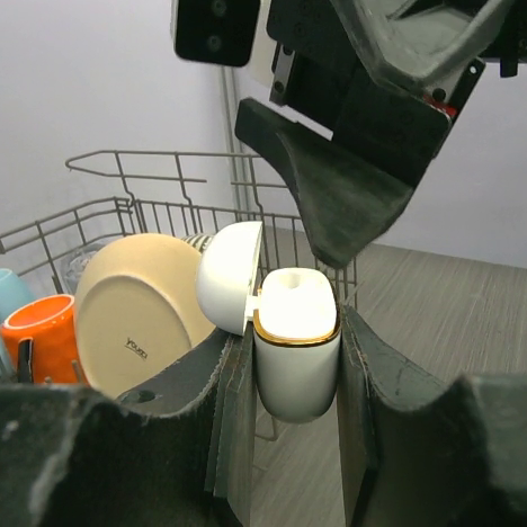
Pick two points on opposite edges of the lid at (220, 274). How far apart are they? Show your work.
Real size ≈ 1.4 cm
Edge pixels: (198, 271), (255, 279)
Size in the image = sqrt((255 - 198)^2 + (279 - 271)^2) = 58 px
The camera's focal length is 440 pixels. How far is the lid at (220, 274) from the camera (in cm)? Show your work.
Distance from the camera = focal length * real size / size in the image = 440 * 1.4 / 58 = 10.6 cm
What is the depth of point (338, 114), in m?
0.23
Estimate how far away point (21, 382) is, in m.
0.41
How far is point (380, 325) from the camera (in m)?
0.62
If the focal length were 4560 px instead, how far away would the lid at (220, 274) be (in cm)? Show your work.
Distance from the camera = focal length * real size / size in the image = 4560 * 1.4 / 58 = 110.1 cm
